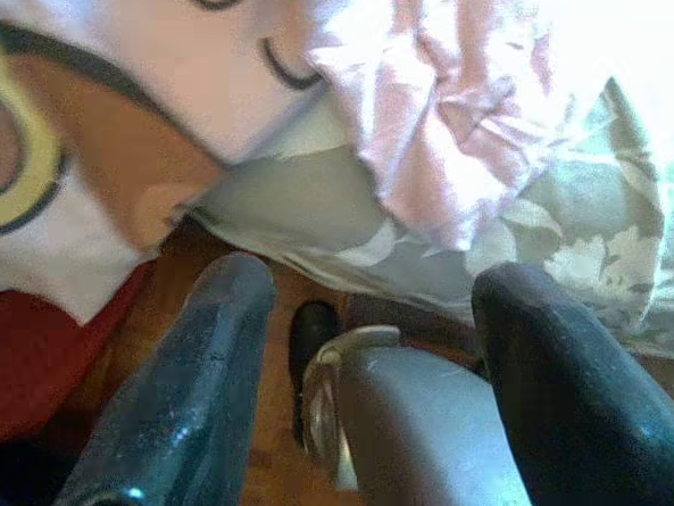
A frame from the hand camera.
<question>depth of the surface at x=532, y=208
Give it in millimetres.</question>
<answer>241 mm</answer>
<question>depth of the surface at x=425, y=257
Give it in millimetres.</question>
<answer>263 mm</answer>
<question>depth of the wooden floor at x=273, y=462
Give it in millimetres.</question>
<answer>635 mm</answer>
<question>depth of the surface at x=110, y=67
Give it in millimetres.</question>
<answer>178 mm</answer>
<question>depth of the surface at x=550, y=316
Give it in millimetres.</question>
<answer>73 mm</answer>
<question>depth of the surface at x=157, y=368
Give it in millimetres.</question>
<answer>62 mm</answer>
